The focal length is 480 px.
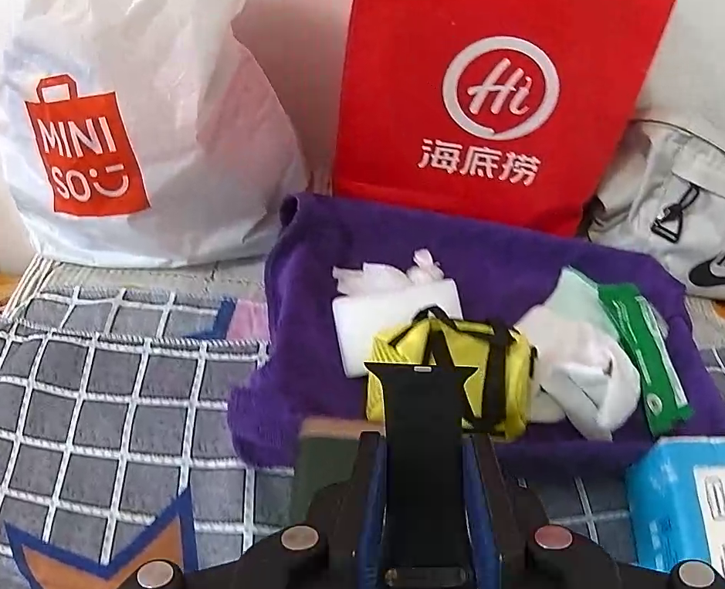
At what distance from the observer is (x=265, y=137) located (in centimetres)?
32.0

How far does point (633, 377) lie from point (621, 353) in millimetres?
22

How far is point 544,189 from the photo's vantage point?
1.220ft

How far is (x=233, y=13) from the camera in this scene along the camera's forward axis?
226 millimetres

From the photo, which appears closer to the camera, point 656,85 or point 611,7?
point 611,7

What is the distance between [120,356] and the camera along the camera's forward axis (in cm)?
30.4

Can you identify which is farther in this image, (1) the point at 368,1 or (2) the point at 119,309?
(2) the point at 119,309

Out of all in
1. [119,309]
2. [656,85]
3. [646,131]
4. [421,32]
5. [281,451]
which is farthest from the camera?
[656,85]

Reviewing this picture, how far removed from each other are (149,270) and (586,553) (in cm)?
36.6

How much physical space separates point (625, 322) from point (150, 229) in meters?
0.359

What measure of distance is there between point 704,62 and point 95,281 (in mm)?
631

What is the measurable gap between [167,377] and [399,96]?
25.3cm

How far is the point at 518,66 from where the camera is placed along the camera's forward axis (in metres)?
0.295

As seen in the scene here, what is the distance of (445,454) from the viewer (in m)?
0.116

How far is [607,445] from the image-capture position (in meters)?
0.258

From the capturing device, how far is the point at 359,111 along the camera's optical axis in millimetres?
335

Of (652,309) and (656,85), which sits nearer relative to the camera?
(652,309)

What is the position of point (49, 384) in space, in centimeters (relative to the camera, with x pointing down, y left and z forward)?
(5.7, 22.2, 27.6)

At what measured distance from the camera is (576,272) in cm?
37.6

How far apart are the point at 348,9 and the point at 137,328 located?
31.4 cm

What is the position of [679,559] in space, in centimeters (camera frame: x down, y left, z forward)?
(15.0, -17.6, 19.3)

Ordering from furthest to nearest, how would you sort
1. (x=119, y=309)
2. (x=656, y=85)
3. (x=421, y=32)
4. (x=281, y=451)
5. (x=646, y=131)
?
1. (x=656, y=85)
2. (x=646, y=131)
3. (x=119, y=309)
4. (x=421, y=32)
5. (x=281, y=451)

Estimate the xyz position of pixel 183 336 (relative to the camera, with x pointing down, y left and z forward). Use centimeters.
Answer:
(2.8, 12.8, 32.1)
